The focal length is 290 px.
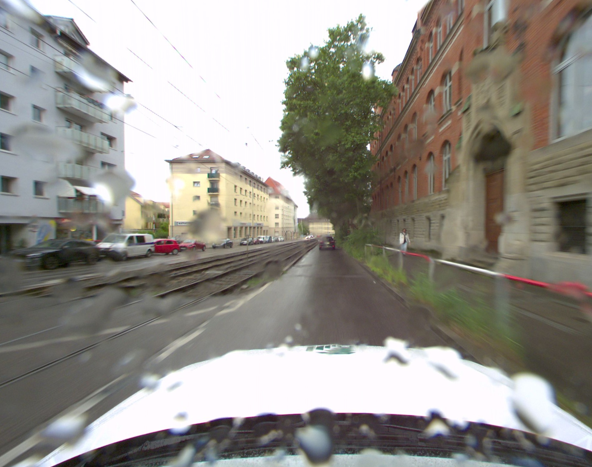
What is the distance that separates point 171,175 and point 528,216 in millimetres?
60764

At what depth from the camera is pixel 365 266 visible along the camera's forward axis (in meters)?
12.9

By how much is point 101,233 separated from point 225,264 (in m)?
21.1

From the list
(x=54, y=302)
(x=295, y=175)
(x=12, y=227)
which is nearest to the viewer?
(x=54, y=302)

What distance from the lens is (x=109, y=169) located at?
3129cm

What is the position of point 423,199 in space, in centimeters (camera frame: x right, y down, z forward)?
(918, -244, 2026)

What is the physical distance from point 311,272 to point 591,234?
340 inches

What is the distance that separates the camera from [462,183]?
11.5 m

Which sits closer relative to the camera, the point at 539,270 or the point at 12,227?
the point at 539,270

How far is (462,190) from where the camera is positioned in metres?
11.5

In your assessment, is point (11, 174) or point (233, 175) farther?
point (233, 175)

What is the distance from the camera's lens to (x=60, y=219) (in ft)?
83.6

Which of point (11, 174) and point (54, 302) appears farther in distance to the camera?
point (11, 174)

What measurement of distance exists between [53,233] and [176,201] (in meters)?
35.2

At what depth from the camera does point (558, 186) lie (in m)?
6.53

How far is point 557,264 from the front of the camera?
6.49m

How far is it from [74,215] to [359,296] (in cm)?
2776

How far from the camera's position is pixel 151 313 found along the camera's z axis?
6.25 metres

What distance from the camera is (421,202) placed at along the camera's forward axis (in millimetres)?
20695

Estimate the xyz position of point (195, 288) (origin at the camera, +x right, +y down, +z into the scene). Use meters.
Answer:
(-3.28, 1.80, 10.27)

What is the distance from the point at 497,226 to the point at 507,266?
3.12 meters

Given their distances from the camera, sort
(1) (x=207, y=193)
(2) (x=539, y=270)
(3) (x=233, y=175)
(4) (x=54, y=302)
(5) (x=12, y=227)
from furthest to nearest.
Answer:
(3) (x=233, y=175) > (1) (x=207, y=193) > (5) (x=12, y=227) > (4) (x=54, y=302) > (2) (x=539, y=270)

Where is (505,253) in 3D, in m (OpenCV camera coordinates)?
(6.14, 0.58, 8.00)
